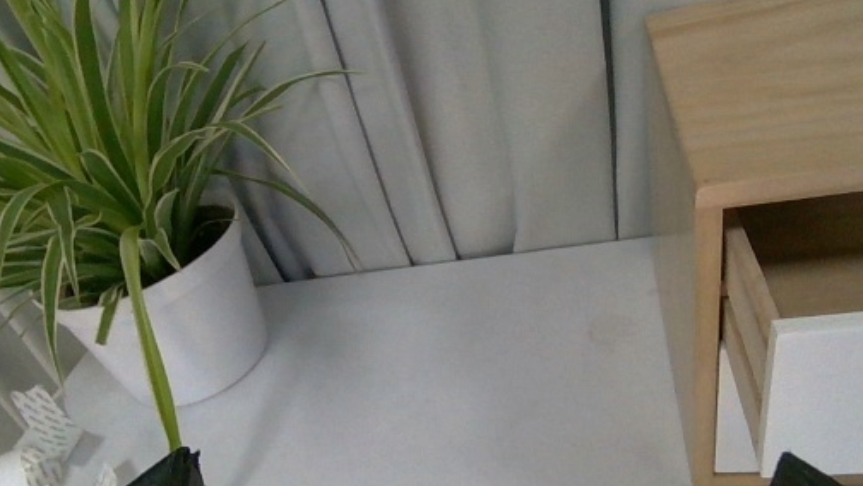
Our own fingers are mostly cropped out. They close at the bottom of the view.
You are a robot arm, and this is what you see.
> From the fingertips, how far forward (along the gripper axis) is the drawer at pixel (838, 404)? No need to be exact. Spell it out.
thirteen centimetres
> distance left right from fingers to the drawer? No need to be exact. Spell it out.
fifteen centimetres to the right
